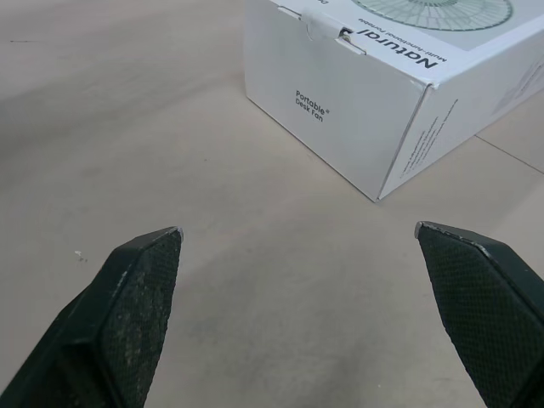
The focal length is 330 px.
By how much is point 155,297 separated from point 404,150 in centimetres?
16.2

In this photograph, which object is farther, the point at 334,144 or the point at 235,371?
the point at 334,144

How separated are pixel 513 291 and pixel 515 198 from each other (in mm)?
209

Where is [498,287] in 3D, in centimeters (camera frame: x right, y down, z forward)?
(4.5, 1.6, 6.5)

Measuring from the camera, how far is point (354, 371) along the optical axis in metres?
0.154

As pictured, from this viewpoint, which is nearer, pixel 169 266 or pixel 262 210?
pixel 169 266

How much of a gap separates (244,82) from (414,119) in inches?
7.04

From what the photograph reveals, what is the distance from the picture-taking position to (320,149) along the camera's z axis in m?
0.242

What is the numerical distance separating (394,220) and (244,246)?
0.097 metres

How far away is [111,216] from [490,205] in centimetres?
24.8

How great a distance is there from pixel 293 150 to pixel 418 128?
0.094 metres

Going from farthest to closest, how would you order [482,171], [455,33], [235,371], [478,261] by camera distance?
[482,171], [455,33], [235,371], [478,261]

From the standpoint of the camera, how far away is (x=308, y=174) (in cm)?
23.6

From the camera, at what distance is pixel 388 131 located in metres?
0.185

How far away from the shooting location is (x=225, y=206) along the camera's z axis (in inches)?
8.33

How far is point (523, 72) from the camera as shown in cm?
24.2

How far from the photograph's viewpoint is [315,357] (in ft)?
0.515

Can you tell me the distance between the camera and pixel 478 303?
7.2 centimetres

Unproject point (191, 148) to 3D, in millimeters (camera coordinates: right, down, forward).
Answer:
(-59, -43, 244)

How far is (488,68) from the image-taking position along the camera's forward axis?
0.191 m

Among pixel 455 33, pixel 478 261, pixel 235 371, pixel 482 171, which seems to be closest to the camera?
pixel 478 261

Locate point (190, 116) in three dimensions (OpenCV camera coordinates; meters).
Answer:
(-0.066, -0.074, 0.268)
